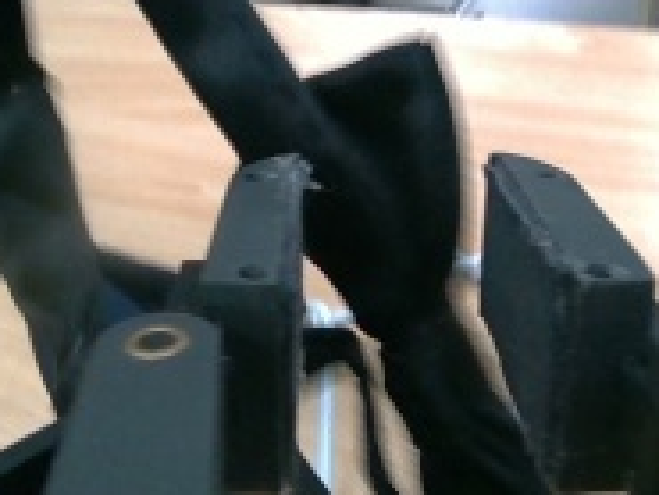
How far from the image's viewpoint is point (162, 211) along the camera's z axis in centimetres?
37.3

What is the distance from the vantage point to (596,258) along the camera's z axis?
7.7 centimetres

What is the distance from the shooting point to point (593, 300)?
0.243ft

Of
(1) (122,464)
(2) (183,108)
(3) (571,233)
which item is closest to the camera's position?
(1) (122,464)

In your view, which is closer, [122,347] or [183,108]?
[122,347]

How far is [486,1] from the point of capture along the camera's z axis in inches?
71.17

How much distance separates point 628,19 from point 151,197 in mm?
1527

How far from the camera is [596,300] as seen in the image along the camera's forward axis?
74 millimetres

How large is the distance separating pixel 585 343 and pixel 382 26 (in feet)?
1.373

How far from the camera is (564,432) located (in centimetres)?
8.0

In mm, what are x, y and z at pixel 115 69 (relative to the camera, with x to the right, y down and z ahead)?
(-136, -114, 486)

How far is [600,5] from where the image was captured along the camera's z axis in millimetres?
1701

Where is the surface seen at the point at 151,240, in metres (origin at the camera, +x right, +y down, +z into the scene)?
(-0.082, -0.004, 0.359)

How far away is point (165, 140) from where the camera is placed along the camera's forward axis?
416mm

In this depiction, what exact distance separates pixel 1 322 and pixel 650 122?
309 mm

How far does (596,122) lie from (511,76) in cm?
6.0

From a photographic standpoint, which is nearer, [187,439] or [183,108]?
[187,439]

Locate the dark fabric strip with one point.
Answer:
(365, 197)
